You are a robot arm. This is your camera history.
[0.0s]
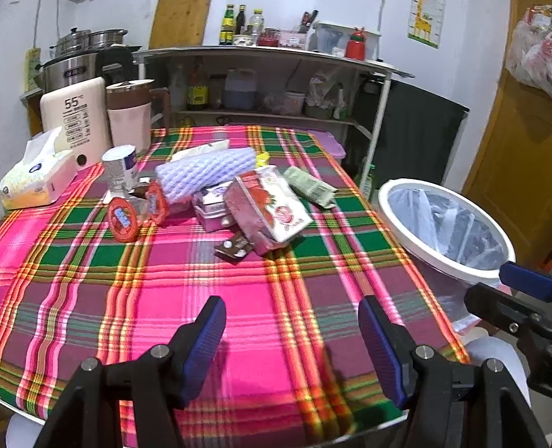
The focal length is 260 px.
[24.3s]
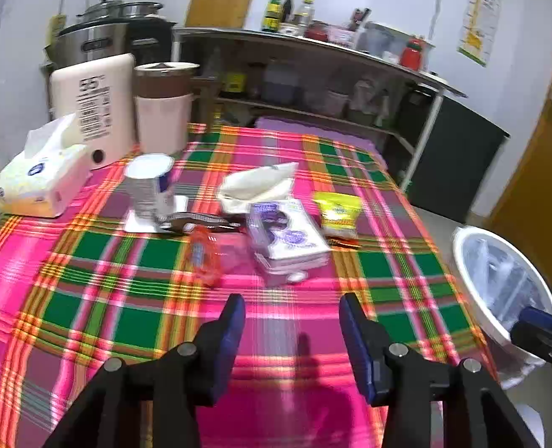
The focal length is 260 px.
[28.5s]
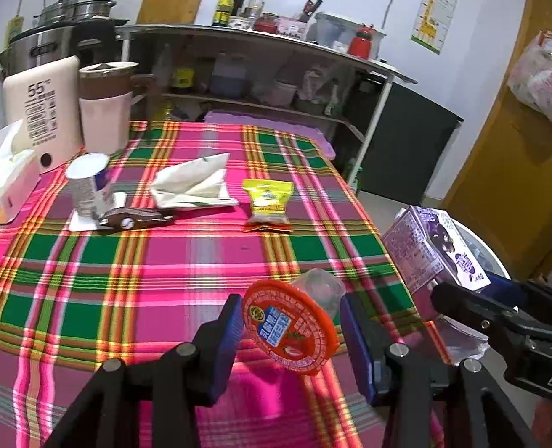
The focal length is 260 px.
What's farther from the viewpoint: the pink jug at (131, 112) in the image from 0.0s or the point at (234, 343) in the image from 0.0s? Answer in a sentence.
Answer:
Of the pink jug at (131, 112) in the image from 0.0s and the point at (234, 343) in the image from 0.0s, the one with the larger depth is the pink jug at (131, 112) in the image from 0.0s.
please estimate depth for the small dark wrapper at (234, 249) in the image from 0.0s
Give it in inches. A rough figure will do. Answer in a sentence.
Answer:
The depth at the small dark wrapper at (234, 249) in the image from 0.0s is 9 in.
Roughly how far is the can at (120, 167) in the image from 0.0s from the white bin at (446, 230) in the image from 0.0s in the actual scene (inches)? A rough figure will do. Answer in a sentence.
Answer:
Measured point to point, the can at (120, 167) in the image from 0.0s and the white bin at (446, 230) in the image from 0.0s are 21 in apart.
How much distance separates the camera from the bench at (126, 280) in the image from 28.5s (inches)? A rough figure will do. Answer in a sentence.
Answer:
The estimated depth of the bench at (126, 280) in the image from 28.5s from the camera is 7 in.
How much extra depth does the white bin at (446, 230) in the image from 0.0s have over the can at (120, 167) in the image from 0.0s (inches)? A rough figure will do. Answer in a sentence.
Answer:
The difference in camera distance, the white bin at (446, 230) in the image from 0.0s minus the can at (120, 167) in the image from 0.0s, is 6 in.
